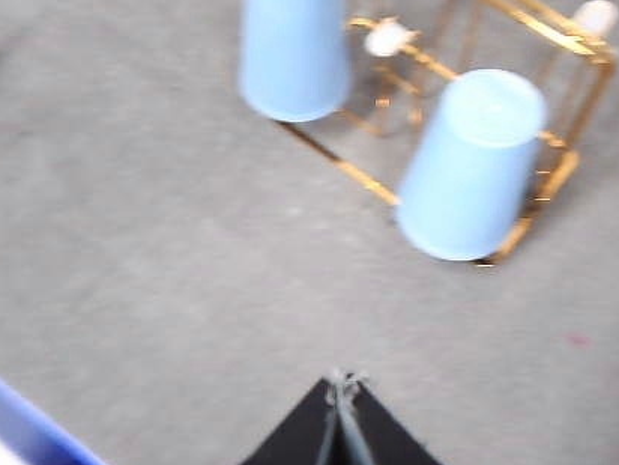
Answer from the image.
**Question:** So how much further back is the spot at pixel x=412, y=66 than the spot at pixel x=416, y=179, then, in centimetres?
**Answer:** 14.6

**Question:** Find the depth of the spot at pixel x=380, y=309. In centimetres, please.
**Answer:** 47.9

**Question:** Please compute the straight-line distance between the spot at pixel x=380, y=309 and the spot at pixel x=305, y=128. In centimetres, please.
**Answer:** 16.4

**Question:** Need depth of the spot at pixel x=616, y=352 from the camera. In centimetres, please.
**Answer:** 45.7

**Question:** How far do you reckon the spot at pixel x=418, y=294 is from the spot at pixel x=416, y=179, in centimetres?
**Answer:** 9.7

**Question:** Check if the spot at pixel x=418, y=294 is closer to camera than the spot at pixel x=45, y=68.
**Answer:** yes

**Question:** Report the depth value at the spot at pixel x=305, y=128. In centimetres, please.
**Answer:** 54.8

